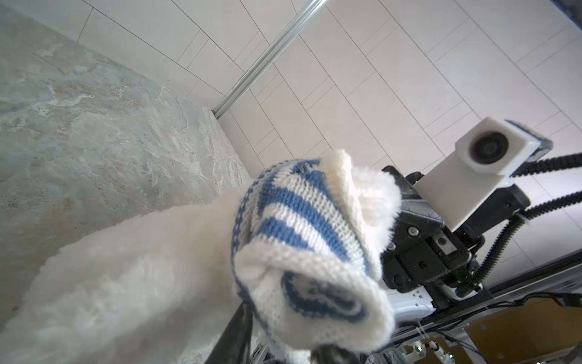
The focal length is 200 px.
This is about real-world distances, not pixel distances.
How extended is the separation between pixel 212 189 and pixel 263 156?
1.118ft

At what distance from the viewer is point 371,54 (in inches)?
26.81

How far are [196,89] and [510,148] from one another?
0.83 metres

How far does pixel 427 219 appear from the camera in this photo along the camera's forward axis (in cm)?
15.9

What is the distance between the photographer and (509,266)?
0.57 metres

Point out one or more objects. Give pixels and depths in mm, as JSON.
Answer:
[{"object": "shirt", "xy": [314, 299], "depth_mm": 69}]

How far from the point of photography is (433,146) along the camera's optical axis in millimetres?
629

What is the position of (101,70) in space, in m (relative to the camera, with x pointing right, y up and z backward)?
(-0.403, 0.261, -0.459)

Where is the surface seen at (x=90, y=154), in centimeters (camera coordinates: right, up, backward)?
(-30.9, 6.0, -33.1)

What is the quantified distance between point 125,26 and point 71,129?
12.92 inches

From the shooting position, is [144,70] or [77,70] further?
[144,70]

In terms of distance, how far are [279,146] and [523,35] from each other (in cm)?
74.3

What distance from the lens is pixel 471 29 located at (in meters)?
0.59

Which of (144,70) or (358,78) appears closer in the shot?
(144,70)

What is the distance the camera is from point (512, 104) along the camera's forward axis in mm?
561

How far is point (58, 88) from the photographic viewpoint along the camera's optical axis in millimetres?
351

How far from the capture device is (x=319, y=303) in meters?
0.07
